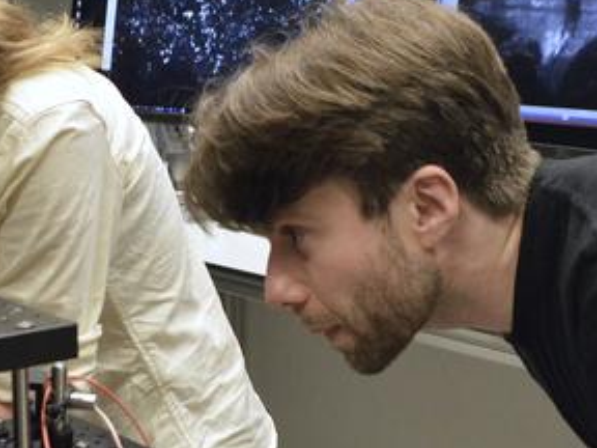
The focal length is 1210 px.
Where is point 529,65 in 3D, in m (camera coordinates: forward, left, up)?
(1.81, -0.34, 0.23)

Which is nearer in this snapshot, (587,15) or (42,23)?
(42,23)

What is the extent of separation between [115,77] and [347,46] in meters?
1.56

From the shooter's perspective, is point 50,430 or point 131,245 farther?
point 131,245

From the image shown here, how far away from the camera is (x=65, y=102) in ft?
3.88

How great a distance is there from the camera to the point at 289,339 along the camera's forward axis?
2737mm

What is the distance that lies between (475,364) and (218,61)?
2.52 feet

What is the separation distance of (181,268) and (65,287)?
20 cm

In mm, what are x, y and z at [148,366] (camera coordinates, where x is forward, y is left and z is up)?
(1276, 160, -151)

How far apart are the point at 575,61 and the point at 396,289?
2.69ft

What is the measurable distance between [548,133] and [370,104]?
85cm

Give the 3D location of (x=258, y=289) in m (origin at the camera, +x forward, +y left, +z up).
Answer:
(1.84, 0.06, -0.10)

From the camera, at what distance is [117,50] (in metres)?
2.51

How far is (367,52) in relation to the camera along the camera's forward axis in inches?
39.9

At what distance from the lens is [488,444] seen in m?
2.38

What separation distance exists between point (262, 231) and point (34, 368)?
0.28m

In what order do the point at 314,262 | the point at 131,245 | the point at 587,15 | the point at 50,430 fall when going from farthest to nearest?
the point at 587,15 > the point at 131,245 > the point at 314,262 > the point at 50,430

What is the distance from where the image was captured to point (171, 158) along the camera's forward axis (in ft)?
8.27

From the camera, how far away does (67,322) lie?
0.85 meters

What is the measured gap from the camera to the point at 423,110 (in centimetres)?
100

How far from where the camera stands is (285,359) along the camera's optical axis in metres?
2.77

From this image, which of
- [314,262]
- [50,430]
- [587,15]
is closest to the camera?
[50,430]
